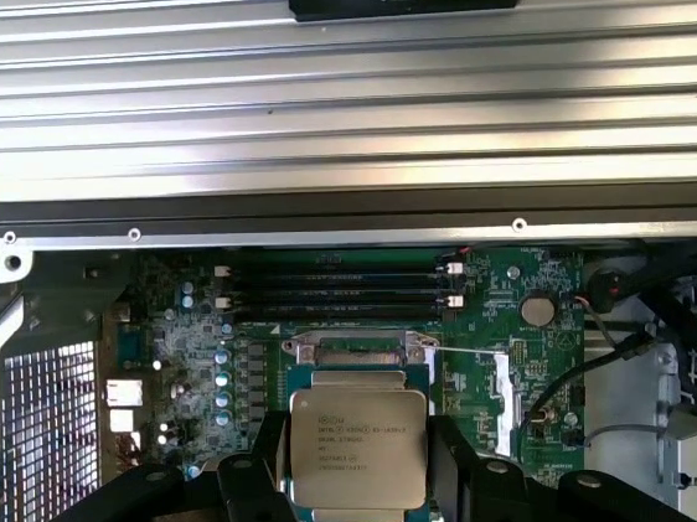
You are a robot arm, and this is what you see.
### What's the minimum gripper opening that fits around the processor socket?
approx. 3.8 cm

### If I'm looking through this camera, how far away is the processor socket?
approx. 13.7 cm

